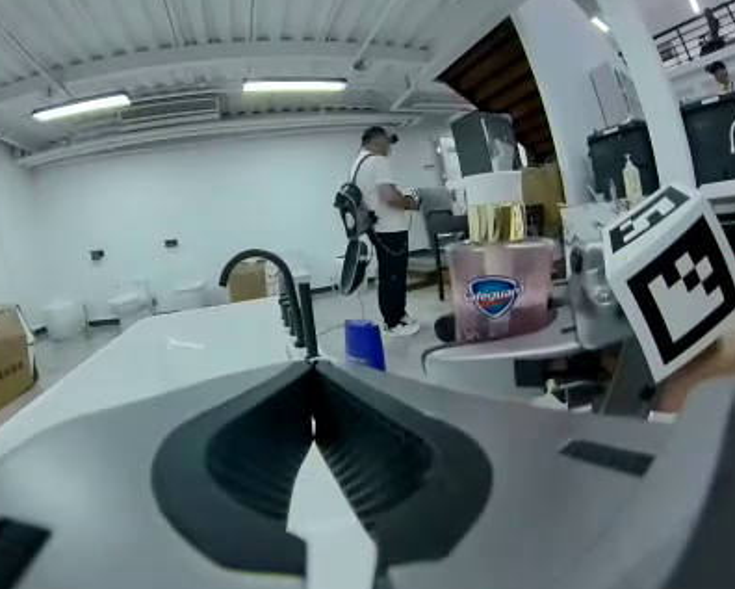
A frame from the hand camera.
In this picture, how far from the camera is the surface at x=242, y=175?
about 3.30 m
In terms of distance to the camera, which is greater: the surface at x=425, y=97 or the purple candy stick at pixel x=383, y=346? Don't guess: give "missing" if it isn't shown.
missing
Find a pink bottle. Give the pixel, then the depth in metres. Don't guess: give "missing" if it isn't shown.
x=500, y=292, 0.17 m
